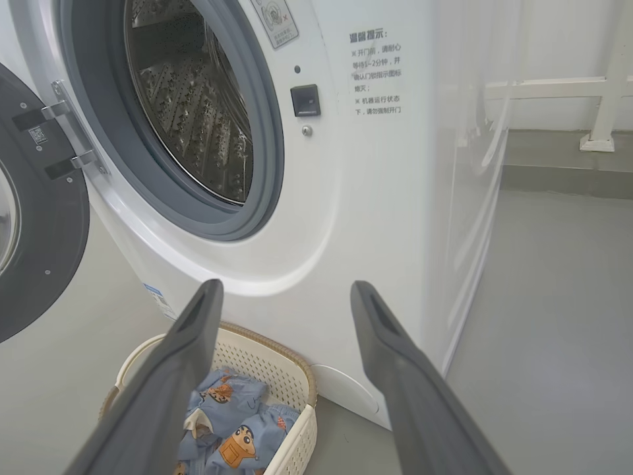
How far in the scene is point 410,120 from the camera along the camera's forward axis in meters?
0.209

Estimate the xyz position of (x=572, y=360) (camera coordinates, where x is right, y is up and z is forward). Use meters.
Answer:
(0.403, -0.195, 0.534)

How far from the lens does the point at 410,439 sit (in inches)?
2.54

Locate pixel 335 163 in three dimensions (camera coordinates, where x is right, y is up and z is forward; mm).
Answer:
(14, 57, 261)

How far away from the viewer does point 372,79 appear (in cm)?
20.6

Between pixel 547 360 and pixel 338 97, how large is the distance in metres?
0.556

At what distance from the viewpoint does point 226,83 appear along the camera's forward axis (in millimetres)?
679

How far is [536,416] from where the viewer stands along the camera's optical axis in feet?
1.544

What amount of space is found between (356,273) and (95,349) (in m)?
0.737

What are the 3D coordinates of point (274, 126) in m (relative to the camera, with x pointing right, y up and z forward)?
(-0.037, 0.096, 0.286)

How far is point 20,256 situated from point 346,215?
487 millimetres

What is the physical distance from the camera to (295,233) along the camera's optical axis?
0.345 metres

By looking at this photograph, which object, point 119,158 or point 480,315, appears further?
point 480,315

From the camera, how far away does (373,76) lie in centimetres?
20.4

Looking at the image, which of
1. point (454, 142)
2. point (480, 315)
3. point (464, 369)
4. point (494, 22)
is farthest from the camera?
point (480, 315)

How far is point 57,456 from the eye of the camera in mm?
491

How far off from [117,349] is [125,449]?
0.813 meters

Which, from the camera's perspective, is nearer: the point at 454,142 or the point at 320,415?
the point at 454,142

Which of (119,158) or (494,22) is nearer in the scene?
(494,22)

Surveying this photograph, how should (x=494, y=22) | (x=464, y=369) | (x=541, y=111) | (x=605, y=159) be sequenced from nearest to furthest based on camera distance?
(x=494, y=22)
(x=464, y=369)
(x=605, y=159)
(x=541, y=111)

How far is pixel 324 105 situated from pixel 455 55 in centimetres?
8.6

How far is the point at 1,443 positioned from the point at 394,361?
870 mm

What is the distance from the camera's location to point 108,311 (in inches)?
32.48
